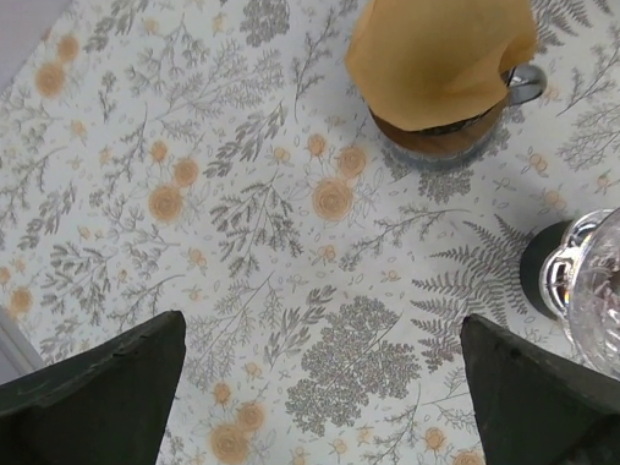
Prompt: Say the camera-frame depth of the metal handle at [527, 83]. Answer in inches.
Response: 13.9 inches.

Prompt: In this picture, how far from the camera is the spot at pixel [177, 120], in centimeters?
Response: 51.3 centimeters.

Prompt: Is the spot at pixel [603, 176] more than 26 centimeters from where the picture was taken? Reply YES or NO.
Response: YES.

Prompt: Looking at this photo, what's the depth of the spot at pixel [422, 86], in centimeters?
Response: 33.3 centimeters.

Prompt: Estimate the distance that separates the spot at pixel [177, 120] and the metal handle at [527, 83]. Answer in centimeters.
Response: 34.0 centimeters.

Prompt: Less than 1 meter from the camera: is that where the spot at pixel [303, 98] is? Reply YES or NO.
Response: YES.

